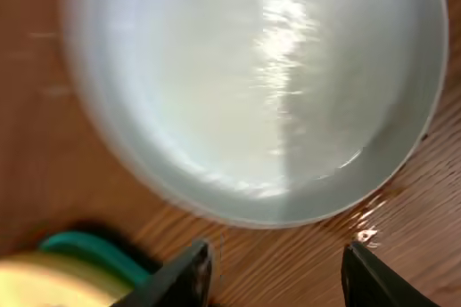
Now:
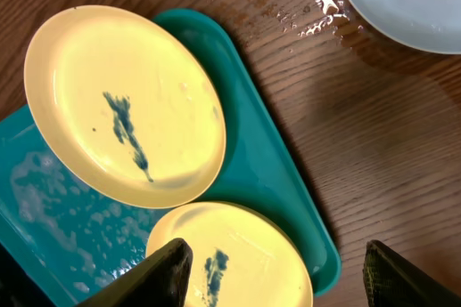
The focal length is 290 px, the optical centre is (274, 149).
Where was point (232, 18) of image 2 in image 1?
[123, 214]
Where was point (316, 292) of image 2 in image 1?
out of view
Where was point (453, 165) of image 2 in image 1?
hidden
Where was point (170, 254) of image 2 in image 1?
on the gripper
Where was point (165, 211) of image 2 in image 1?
out of view
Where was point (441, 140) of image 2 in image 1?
hidden
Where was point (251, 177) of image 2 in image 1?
out of view
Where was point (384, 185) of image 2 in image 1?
out of view
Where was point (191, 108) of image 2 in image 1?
hidden
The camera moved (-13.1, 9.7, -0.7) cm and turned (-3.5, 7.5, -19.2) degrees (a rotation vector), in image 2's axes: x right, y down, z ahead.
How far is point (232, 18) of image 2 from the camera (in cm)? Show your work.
Match in image 1: (123, 214)
Lens distortion: small
With the camera's turn undone = (123, 214) rotated by (3.5, -7.5, 19.2) degrees = (61, 137)
Disparity in x = 61 - 232 = -171 px
Pixels from centre = 61 - 274 = -213 px
Depth = (focal length × move right - pixels from centre × move ahead) / disparity = (290 × (-13.1) - (-213) × (-0.7)) / (-171) = (-3799 - 149.1) / (-171) = -3948.1 / (-171) = 23.1 cm
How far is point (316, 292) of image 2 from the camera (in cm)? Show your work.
Match in image 1: out of view, so can't triangulate
Depth ≈ 29.8 cm
